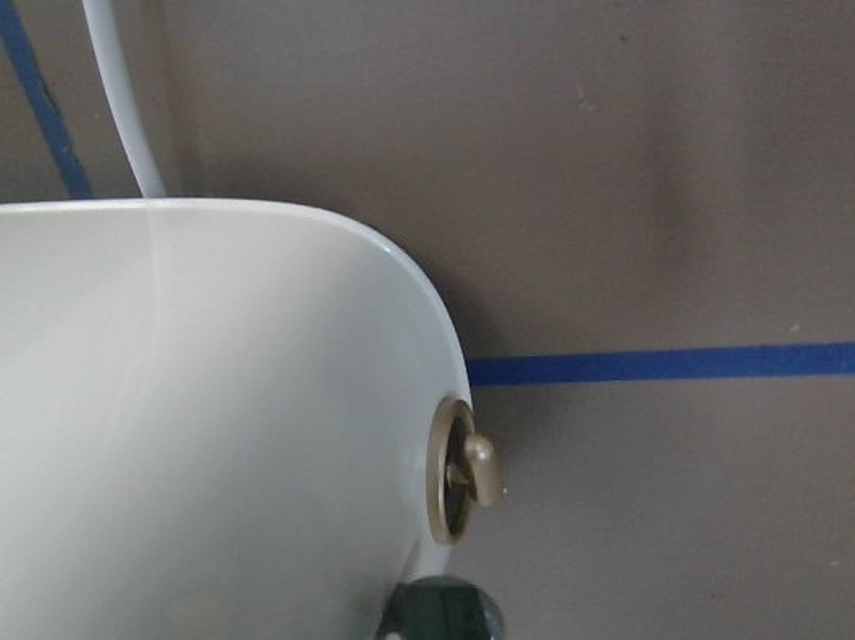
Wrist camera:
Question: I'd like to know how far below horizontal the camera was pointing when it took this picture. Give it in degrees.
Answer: approx. 56 deg

